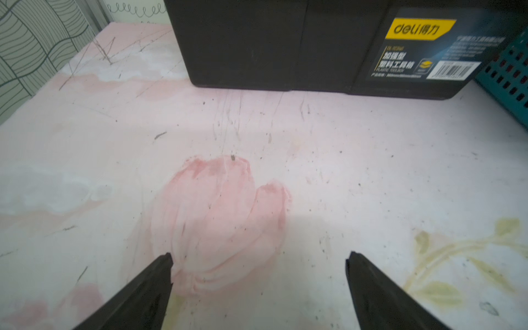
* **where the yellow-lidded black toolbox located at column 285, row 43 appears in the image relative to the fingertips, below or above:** above
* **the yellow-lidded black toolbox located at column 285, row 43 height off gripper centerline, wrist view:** 102 millimetres up
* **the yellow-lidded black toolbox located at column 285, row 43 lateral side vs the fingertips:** right
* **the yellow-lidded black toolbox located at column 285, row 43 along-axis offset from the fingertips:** 154 millimetres
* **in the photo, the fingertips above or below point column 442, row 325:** above
